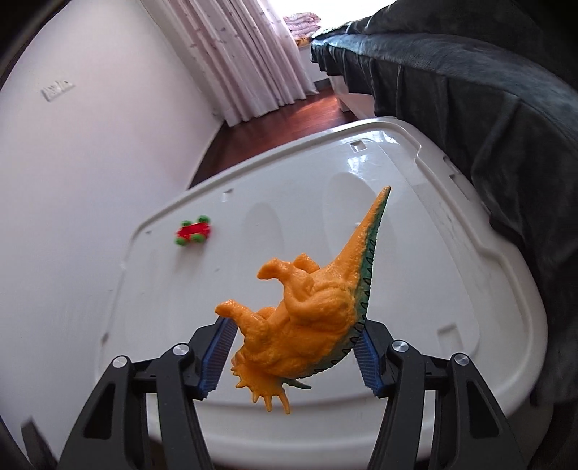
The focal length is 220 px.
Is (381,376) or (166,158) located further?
(166,158)

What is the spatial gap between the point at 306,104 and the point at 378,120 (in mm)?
1493

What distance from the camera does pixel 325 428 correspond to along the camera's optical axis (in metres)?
0.13

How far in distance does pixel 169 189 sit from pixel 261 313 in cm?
112.0

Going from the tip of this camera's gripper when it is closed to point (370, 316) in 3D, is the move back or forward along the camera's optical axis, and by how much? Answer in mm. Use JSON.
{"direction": "forward", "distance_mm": 41}

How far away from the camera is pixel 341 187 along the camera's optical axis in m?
0.27

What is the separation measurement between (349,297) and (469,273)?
152 millimetres

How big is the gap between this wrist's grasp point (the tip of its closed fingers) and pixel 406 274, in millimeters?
112

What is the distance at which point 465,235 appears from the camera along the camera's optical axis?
0.555 feet

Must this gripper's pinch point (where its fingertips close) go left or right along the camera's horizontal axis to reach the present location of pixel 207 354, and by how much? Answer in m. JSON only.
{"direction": "left", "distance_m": 0.033}

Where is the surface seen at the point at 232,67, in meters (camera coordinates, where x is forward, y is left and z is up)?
(1.254, 0.462, 1.432)

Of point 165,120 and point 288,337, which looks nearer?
point 288,337

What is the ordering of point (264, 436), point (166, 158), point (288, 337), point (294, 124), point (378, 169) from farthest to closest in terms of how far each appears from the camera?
point (294, 124)
point (166, 158)
point (378, 169)
point (264, 436)
point (288, 337)

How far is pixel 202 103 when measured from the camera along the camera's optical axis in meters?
1.44

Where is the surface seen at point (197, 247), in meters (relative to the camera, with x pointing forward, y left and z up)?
(0.315, 0.143, 0.004)

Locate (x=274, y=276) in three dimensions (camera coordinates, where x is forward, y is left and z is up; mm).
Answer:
(102, 8, -12)

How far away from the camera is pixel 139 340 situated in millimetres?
255

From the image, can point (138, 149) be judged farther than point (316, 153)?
Yes

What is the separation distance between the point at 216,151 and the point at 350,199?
156.1cm

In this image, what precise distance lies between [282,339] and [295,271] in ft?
0.10

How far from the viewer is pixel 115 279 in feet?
1.23

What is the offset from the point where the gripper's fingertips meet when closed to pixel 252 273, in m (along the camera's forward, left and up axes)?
(0.117, 0.045, 0.011)

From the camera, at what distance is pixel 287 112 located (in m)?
1.51

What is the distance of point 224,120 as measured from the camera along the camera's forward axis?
1718 mm

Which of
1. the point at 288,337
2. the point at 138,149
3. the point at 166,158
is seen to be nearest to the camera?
the point at 288,337

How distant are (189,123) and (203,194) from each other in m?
1.25

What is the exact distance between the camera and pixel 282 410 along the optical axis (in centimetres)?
15.0
